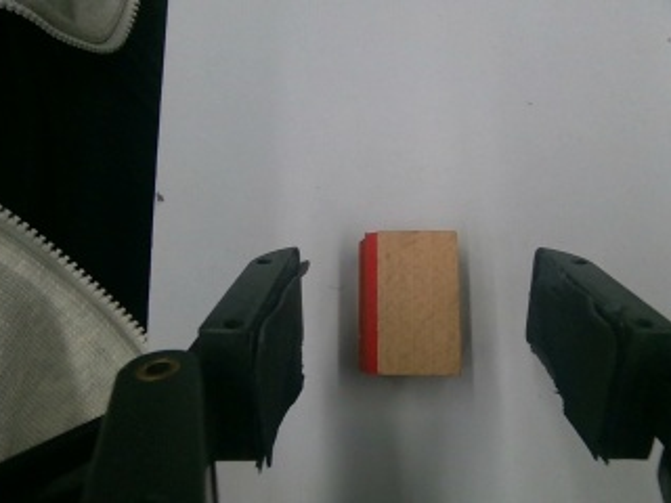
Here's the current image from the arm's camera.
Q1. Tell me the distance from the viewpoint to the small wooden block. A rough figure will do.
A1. Approximately 0.11 m

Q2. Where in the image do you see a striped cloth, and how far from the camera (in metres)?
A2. Not in frame

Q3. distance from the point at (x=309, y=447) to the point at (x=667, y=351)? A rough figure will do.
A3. Approximately 0.09 m

